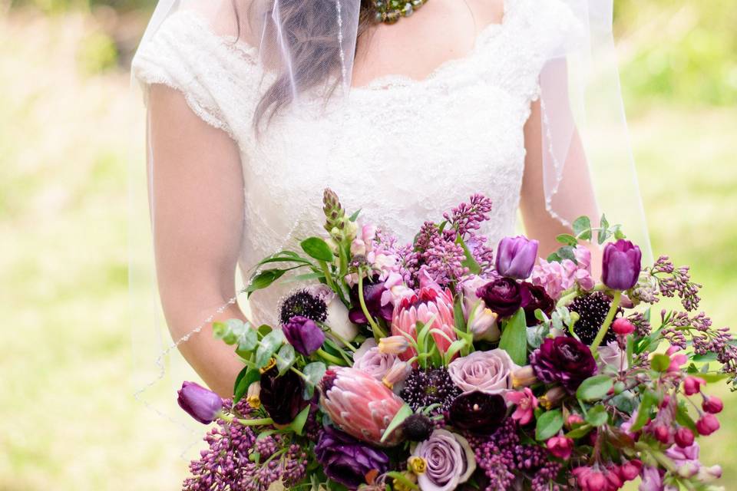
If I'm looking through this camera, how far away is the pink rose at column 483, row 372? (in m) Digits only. 1.26
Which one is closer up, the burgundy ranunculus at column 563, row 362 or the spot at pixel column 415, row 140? burgundy ranunculus at column 563, row 362
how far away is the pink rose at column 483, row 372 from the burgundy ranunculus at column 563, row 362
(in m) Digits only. 0.08
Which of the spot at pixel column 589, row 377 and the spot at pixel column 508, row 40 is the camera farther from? spot at pixel column 508, row 40
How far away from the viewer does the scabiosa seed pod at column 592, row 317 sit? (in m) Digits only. 1.31
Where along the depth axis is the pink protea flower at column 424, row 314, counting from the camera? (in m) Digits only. 1.27
